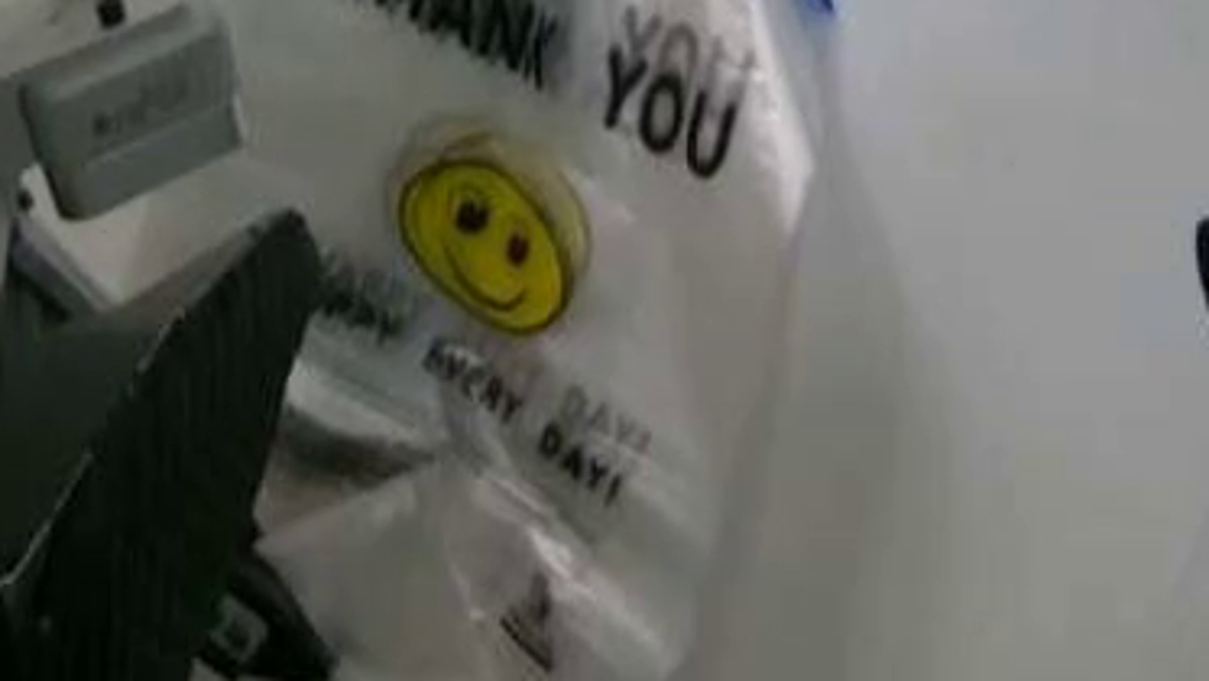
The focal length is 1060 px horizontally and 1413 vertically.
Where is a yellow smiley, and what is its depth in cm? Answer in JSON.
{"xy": [491, 222], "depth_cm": 56.8}
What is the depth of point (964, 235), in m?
0.551
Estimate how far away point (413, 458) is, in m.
0.571
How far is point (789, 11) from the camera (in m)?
0.531
